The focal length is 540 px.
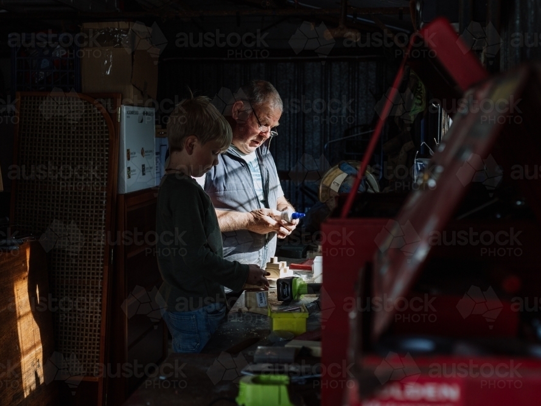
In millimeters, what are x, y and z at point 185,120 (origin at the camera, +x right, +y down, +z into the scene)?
(-357, -347, 2292)

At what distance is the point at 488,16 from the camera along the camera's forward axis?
75.3 inches

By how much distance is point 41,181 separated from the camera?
11.0ft

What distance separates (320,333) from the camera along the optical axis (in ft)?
5.98

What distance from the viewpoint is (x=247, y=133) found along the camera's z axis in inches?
122

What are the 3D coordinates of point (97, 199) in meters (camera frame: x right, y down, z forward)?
(-1.07, -0.02, 3.35)

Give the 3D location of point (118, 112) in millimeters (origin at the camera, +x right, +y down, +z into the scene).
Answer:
(-943, -562, 3367)

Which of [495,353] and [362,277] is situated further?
[362,277]

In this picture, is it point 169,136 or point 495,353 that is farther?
point 169,136

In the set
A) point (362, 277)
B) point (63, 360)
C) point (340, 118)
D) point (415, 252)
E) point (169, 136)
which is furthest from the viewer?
point (340, 118)

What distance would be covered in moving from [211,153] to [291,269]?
36.3 inches

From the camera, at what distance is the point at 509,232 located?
126 centimetres

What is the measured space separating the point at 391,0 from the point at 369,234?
13.5 ft

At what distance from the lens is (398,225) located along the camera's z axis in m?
0.93

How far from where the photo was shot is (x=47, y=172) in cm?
335

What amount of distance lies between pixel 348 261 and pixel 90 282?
100 inches

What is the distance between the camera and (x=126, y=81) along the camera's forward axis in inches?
136

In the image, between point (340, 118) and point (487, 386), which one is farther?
point (340, 118)

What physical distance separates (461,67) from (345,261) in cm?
44

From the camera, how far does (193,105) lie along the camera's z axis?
2333 mm

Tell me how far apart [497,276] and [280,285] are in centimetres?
121

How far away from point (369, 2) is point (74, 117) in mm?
3081

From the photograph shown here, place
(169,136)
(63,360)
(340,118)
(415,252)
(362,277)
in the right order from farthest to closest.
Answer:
(340,118) → (63,360) → (169,136) → (362,277) → (415,252)
